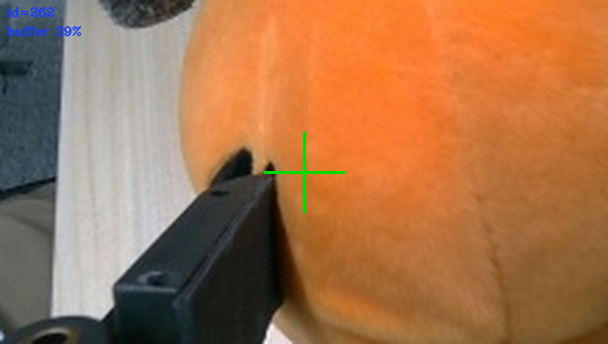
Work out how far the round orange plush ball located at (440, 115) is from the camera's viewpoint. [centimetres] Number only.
7.8
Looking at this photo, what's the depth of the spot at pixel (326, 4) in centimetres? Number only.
8.6
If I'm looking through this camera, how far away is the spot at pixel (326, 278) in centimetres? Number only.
8.7
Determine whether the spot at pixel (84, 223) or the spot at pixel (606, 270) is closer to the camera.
spot at pixel (606, 270)
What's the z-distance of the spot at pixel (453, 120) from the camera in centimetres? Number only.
7.7
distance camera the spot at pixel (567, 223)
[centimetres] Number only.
7.9
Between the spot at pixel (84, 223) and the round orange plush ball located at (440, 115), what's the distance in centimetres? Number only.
17.3
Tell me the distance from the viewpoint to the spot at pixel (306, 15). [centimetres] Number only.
8.8
